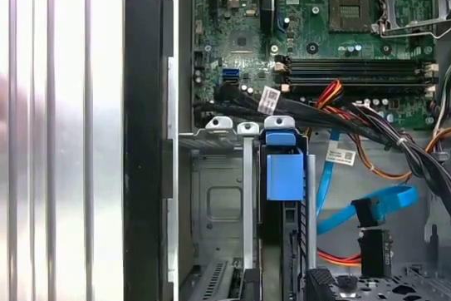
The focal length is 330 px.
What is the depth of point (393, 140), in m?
0.267
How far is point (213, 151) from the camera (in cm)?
33.1
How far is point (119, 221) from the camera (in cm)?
34.4
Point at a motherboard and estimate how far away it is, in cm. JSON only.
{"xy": [291, 24], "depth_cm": 33.4}
